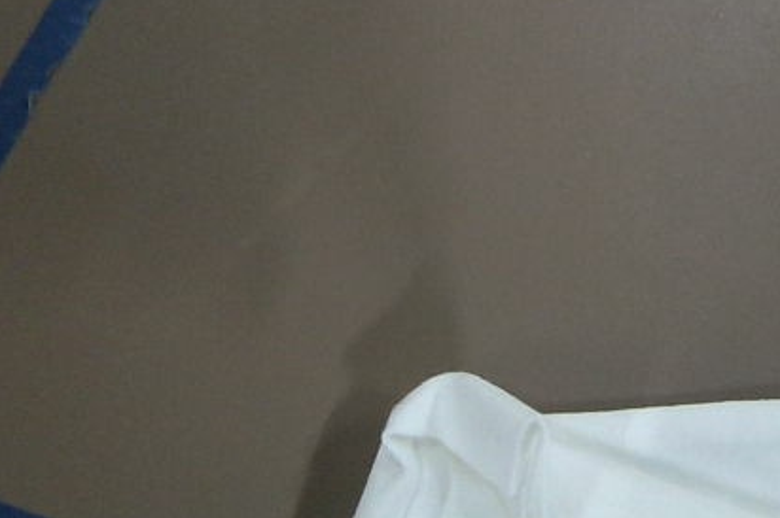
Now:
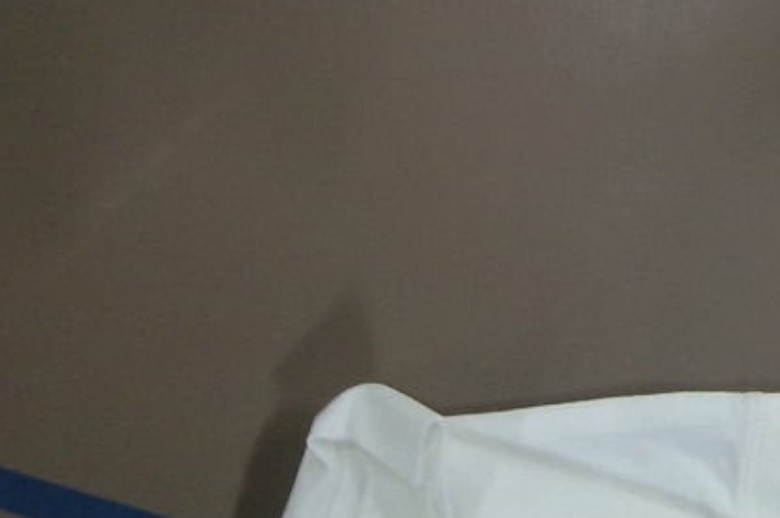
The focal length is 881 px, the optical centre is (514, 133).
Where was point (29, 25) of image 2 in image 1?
[160, 31]
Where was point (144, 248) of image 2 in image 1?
[284, 290]
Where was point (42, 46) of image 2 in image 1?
[174, 55]
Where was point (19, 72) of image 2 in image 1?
[149, 86]
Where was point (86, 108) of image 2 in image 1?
[221, 127]
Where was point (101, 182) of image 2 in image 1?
[237, 213]
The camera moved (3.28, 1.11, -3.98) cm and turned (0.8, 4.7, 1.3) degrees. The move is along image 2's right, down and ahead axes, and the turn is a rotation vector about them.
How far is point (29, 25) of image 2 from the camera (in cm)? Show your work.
Match in image 1: (160, 31)
Lens distortion: small
Corrected for the turn = (160, 31) rotated by (-0.8, -4.7, -1.3) degrees = (71, 49)
Parallax in x = 71 − 29 = 42 px
Pixels from centre = 71 − 514 = -443 px
Depth = (focal length × move right − pixels from centre × move ahead) / parallax = (881 × 3.28 − (-443) × (-3.98)) / 42 = (2889.68 − 1763.14) / 42 = 1126.54 / 42 = 26.8 cm
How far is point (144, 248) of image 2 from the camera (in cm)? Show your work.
Match in image 1: (284, 290)
Lens distortion: small
Corrected for the turn = (284, 290) rotated by (-0.8, -4.7, -1.3) degrees = (208, 313)
Parallax in y = 313 − 248 = 65 px
Pixels from centre = 313 − 133 = 180 px
Depth = (focal length × move down − pixels from centre × move ahead) / parallax = (881 × 1.11 − 180 × (-3.98)) / 65 = (977.91 − (-716.4)) / 65 = 1694.31 / 65 = 26.1 cm
